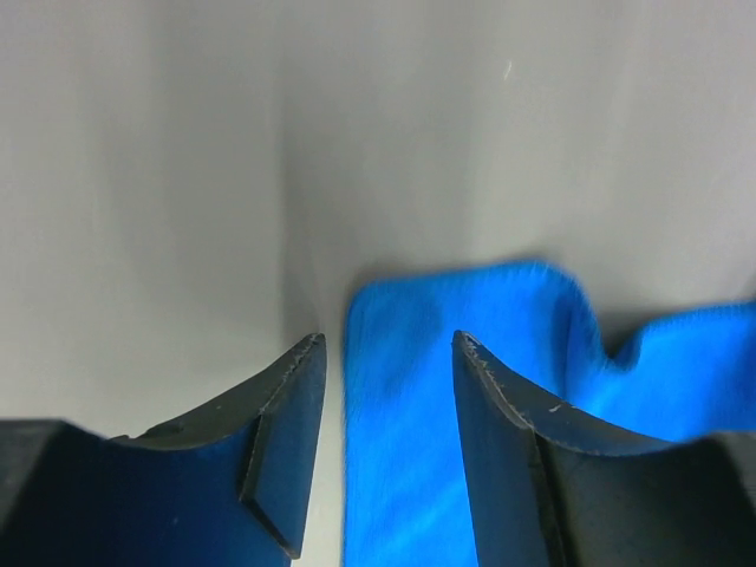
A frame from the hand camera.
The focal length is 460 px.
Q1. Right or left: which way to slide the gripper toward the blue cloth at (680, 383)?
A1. I'd say right.

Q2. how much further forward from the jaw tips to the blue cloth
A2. 1.6 cm from the fingertips.

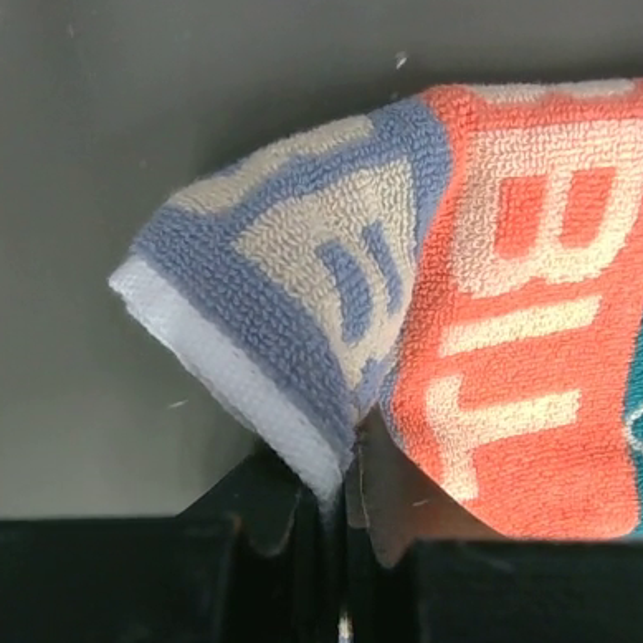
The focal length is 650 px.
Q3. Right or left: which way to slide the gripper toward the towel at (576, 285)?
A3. I'd say right.

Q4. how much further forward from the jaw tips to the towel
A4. 2.0 cm from the fingertips.

